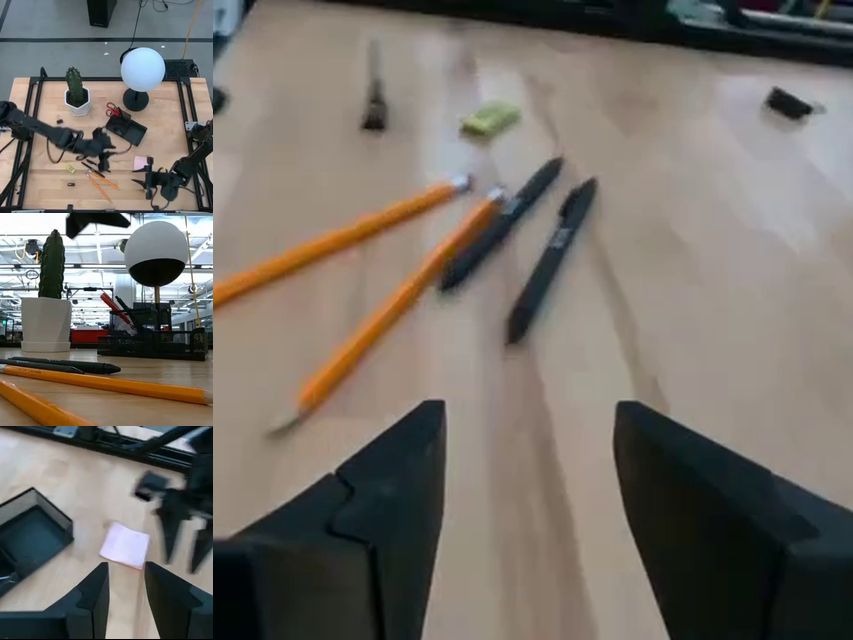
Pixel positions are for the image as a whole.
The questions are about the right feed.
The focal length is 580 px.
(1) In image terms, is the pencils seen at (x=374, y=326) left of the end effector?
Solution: Yes.
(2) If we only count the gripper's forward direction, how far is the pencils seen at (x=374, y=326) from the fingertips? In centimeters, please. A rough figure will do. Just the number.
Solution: 11
